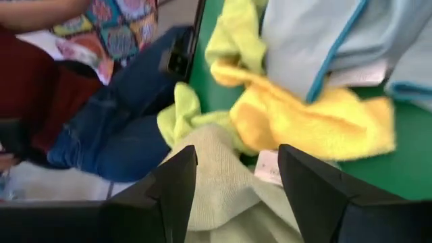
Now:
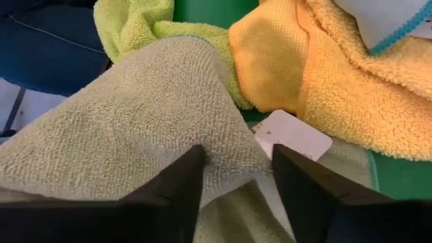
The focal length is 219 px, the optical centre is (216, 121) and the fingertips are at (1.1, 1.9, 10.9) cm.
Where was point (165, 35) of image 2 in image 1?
[197, 125]
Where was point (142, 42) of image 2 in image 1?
[185, 133]
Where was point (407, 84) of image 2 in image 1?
[331, 115]
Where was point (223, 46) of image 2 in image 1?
[228, 123]
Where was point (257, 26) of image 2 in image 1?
[242, 107]
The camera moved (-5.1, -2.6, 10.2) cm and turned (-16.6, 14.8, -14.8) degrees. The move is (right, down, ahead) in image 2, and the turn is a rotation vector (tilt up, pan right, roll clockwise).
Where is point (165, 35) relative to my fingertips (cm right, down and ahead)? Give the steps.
Same point in image 1: (197, 125)
Lens distortion: small, but the parallax is too slight for a reliable depth
Depth by eye ~ 20.6 cm
Right of the camera = (x - centre x) * depth / focal length = (165 - 216) * 20.6 / 219 = -4.8 cm
Down from the camera = (y - centre y) * depth / focal length = (35 - 121) * 20.6 / 219 = -8.1 cm
Offset = (right, down, depth) - fingertips = (-4.8, -8.1, 20.6) - (1.1, 1.9, 10.9) = (-5.9, -10.0, 9.7) cm
Between the fingers? no
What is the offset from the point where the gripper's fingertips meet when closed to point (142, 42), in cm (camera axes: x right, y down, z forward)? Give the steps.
Same point in image 1: (185, 133)
Lens distortion: small, but the parallax is too slight for a reliable depth
Depth by eye ~ 18.9 cm
Right of the camera = (x - centre x) * depth / focal length = (142 - 216) * 18.9 / 219 = -6.4 cm
Down from the camera = (y - centre y) * depth / focal length = (42 - 121) * 18.9 / 219 = -6.8 cm
Offset = (right, down, depth) - fingertips = (-6.4, -6.8, 18.9) - (1.1, 1.9, 10.9) = (-7.5, -8.7, 8.0) cm
Between the fingers? no
